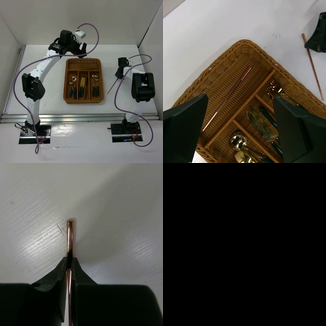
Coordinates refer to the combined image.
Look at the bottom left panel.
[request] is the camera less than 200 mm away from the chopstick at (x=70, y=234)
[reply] yes
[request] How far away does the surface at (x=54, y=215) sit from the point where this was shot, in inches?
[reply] 5.3 in, roughly.
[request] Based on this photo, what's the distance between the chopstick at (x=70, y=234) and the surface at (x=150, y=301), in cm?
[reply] approx 11.4 cm
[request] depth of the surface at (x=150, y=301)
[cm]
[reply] Maybe 3.2 cm.
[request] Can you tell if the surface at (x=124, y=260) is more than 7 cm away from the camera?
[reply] yes
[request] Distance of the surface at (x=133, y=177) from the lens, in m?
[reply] Close to 0.121 m.
